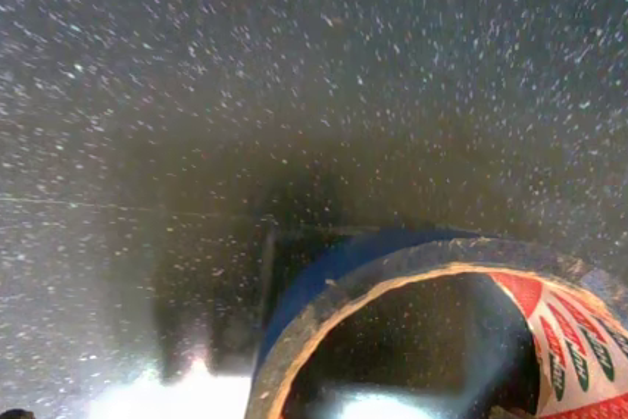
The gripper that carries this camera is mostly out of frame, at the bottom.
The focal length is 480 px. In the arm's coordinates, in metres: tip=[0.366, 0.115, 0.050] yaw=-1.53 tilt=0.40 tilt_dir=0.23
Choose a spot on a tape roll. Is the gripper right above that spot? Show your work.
Tape roll: at (308, 338)
Where the gripper would land: (263, 417)
Offset right in the image ≈ 0.009 m
Offset up in the image ≈ 0.019 m
Image right, in the arm's axes = (cos(yaw), sin(yaw)) = (cos(-1.53), sin(-1.53)) = (0.041, -0.999)
Image up, in the arm's axes = (-sin(yaw), cos(yaw)) = (0.999, 0.041)
Move = offset right · image right + offset up · image up = 0.009 · (0.041, -0.999) + 0.019 · (0.999, 0.041) = (0.019, -0.008) m
New position = tip + move = (0.366, 0.115) + (0.019, -0.008) = (0.385, 0.107) m
Length of the move = √(0.019² + (-0.008)²) = 0.021 m
Lined up (within 0.02 m)? 0.021 ≥ 0.02, so no
